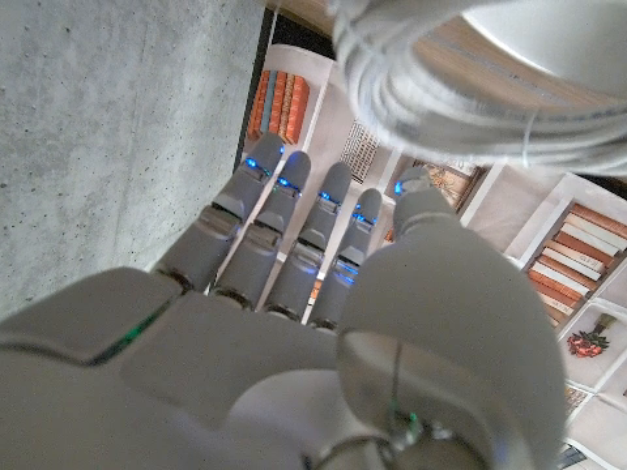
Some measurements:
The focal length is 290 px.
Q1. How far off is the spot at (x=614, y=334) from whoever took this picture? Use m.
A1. 0.62 m

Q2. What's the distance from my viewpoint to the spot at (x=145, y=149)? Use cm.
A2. 52 cm

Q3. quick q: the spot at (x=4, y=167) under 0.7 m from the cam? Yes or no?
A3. Yes

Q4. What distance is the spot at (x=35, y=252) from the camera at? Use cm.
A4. 39 cm

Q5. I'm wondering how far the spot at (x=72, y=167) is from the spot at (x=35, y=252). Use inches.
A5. 4 in

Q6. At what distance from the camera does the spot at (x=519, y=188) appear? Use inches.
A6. 22 in

